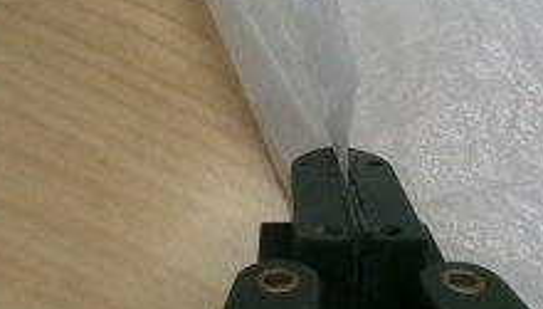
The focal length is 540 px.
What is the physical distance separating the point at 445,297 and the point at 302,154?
0.163 ft

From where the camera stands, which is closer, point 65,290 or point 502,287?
point 502,287

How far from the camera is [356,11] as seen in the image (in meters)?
0.141

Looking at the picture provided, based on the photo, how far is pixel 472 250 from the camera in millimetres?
108

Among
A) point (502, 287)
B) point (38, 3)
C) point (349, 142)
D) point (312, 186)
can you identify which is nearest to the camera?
point (502, 287)

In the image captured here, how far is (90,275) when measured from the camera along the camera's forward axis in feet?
0.387

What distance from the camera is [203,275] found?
0.117 m

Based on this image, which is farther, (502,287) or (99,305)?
(99,305)

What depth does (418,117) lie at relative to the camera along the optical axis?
118 millimetres

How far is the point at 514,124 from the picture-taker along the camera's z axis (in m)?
0.132

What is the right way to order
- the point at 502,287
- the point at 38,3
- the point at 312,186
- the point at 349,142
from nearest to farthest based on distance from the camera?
the point at 502,287 < the point at 312,186 < the point at 349,142 < the point at 38,3

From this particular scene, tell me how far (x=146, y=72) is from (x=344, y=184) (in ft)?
0.244

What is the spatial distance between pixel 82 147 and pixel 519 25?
0.121 meters

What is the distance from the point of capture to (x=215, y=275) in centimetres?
11.7

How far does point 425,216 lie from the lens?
0.110 metres

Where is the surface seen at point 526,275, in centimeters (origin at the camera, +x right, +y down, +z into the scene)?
(5.4, 2.6, 11.2)

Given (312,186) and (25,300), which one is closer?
(312,186)

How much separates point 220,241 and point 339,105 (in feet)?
0.132

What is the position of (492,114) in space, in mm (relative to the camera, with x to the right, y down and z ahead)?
(56, -10, 134)

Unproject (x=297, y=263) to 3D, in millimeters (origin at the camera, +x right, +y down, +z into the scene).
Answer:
(4, 15, 74)

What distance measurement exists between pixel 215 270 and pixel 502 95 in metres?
0.084

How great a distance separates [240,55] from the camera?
0.130 m

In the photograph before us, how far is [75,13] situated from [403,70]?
9.4 cm
